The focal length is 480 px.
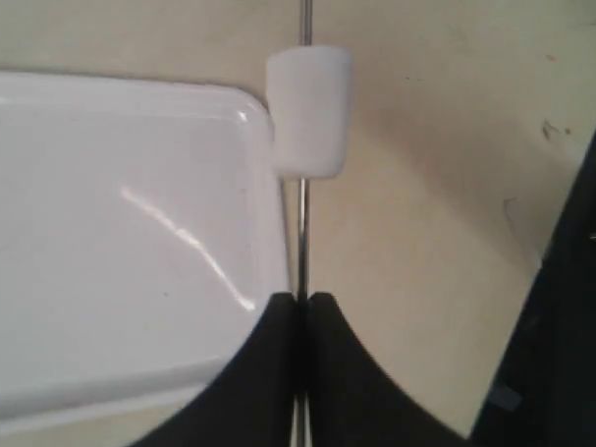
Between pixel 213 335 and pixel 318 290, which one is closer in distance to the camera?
pixel 213 335

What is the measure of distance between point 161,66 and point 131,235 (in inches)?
4.45

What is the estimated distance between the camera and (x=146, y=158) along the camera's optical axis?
298 millimetres

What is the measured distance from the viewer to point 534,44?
48.3 cm

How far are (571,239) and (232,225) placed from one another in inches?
11.63

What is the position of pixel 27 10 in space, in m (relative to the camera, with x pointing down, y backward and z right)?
(-0.128, -0.287, -0.163)

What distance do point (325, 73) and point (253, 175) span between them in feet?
0.76

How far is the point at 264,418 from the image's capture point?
6.8 centimetres

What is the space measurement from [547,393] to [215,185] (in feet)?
1.09

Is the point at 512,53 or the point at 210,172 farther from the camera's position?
the point at 512,53

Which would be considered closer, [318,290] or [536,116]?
[318,290]

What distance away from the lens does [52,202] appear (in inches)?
10.70

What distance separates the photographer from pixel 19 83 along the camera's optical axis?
10.77 inches

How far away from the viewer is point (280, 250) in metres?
0.32

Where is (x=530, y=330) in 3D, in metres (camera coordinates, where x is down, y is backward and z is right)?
(0.088, -0.410, 0.193)

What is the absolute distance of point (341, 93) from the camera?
0.325 ft

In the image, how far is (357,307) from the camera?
0.34m
